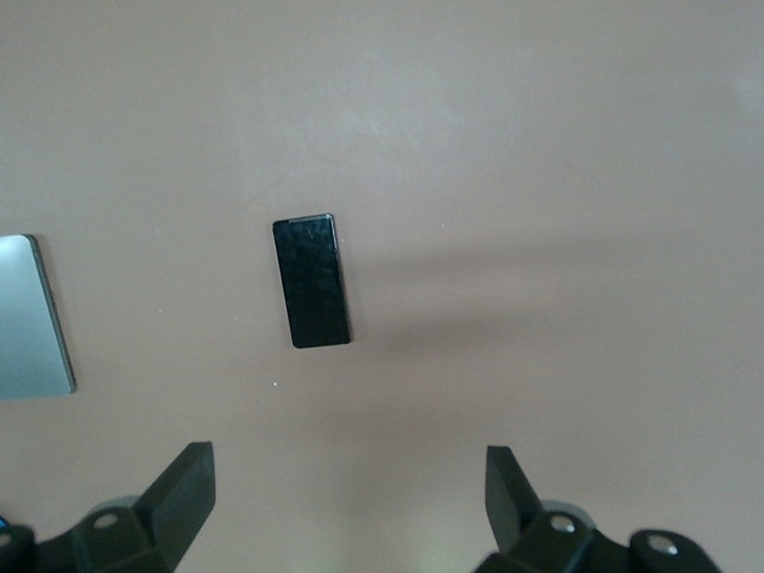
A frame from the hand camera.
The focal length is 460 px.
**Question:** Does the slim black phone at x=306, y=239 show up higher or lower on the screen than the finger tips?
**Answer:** Higher

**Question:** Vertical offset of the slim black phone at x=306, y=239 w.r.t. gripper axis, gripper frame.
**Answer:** 0.07 m up

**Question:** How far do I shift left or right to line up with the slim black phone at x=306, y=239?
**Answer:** 0.08 m to the left

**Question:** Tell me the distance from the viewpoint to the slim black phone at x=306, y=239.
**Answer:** Roughly 0.54 m

